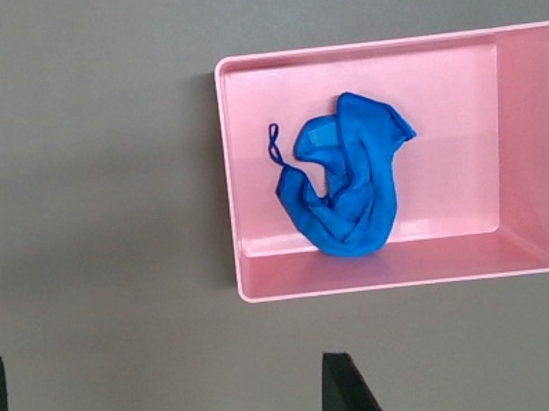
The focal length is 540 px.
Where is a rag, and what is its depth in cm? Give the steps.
Location: (346, 190)
Endpoints: (315, 244), (351, 93)
Size in the image = sqrt((351 - 315)^2 + (244 - 93)^2) = 155 px
Actual size: about 17.0 cm
Distance = focal length * actual size / size in the image = 540 * 17.0 / 155 = 59.2 cm
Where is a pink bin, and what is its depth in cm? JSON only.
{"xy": [528, 140], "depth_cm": 54.9}
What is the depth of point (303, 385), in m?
0.659
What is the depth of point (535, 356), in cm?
64.6
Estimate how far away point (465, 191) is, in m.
0.610
